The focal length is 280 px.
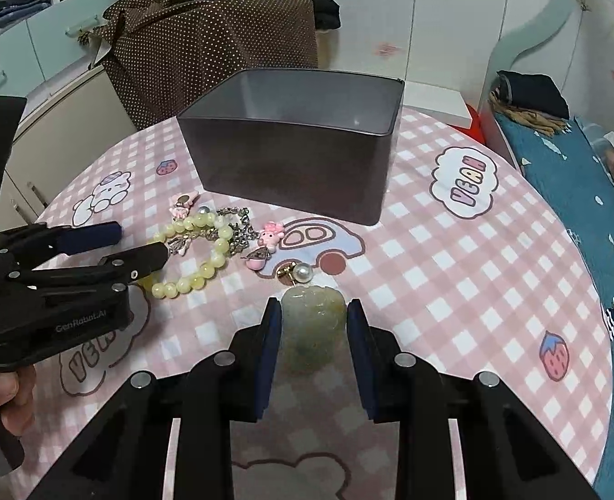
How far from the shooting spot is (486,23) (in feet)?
2.303

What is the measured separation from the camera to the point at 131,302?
15.8 cm

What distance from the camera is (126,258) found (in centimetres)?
13.8

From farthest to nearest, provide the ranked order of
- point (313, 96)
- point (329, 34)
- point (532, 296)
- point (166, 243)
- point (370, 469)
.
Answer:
point (329, 34), point (313, 96), point (166, 243), point (532, 296), point (370, 469)

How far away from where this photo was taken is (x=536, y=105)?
69.3 cm

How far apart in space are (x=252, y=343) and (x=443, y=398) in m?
0.062

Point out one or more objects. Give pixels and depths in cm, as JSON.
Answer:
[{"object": "brown dotted cloth", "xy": [222, 40], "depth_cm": 47.4}, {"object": "pale green jade pendant", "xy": [312, 328], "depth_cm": 12.1}, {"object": "pearl earring", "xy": [298, 273], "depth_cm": 16.0}, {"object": "dark grey box", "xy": [295, 168], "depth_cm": 16.4}, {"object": "pink checked tablecloth", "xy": [473, 259], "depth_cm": 15.9}]

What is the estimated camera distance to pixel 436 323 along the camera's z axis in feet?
0.455

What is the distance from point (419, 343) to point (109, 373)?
0.182m

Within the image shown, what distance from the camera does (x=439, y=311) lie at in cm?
14.2

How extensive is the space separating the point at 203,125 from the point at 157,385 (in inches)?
5.97

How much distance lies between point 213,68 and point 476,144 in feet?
1.869

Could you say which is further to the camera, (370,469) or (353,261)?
(353,261)

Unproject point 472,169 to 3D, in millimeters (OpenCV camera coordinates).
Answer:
(145, -70, 209)

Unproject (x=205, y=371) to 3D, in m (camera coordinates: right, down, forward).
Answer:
(-0.030, 0.036, 0.073)

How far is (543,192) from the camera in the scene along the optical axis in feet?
1.857

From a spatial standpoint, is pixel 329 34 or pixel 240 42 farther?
pixel 329 34

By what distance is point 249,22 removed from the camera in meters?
0.509
